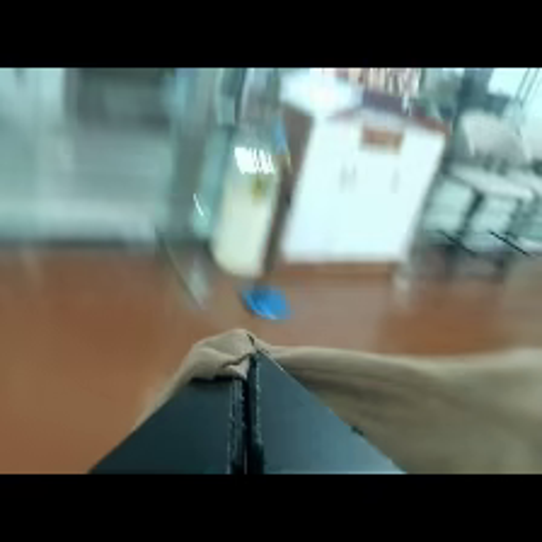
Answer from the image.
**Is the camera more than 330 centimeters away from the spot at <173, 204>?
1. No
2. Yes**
1

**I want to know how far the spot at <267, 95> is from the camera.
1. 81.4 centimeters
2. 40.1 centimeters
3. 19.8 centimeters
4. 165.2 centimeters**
4

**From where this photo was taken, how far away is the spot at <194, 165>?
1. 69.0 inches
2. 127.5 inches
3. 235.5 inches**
1

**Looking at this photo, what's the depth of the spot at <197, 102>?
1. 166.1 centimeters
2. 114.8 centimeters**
1

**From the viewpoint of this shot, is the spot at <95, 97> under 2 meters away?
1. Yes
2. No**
1

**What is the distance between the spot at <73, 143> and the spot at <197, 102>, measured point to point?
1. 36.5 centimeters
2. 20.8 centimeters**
1

